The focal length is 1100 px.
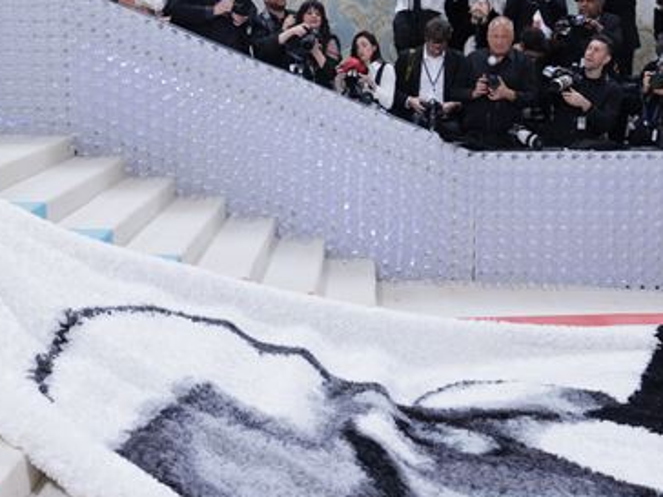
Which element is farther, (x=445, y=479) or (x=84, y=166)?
(x=84, y=166)

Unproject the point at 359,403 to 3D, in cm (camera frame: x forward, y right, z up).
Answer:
(310, 8, -43)

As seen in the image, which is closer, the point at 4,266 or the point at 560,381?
the point at 4,266

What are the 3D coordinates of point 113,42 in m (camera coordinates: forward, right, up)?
(5.33, -1.07, 1.01)

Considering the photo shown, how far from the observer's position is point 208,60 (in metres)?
5.34

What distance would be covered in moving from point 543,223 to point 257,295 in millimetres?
2405

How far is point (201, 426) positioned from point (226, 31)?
3.91 metres

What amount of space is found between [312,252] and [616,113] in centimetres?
187

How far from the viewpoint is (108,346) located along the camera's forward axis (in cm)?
282

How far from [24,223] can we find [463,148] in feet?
9.14

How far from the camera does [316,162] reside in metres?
5.48

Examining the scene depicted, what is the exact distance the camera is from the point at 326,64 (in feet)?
21.0

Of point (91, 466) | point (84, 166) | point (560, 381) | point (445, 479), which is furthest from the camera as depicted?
point (84, 166)

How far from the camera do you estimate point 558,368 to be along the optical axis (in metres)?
3.70

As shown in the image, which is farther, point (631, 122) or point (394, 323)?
point (631, 122)

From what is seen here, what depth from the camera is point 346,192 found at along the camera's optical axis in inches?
217

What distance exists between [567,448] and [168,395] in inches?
42.9

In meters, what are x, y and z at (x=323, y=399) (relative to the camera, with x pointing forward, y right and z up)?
(3.06, -0.02, -0.41)

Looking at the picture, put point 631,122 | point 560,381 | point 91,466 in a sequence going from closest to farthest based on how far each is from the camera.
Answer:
point 91,466 → point 560,381 → point 631,122

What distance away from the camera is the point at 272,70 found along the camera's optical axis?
5.38m

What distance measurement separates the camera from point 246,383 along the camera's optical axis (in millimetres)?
2964

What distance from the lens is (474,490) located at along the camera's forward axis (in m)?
2.71

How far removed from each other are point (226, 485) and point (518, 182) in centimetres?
339
